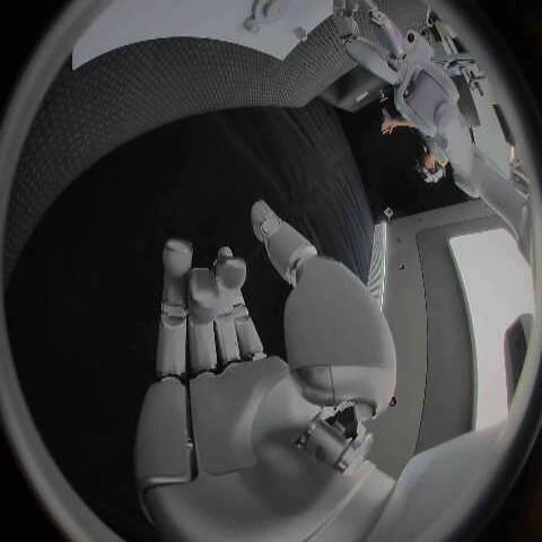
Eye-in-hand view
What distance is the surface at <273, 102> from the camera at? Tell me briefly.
From where the picture was taken, the surface at <273, 102> is about 40 centimeters away.
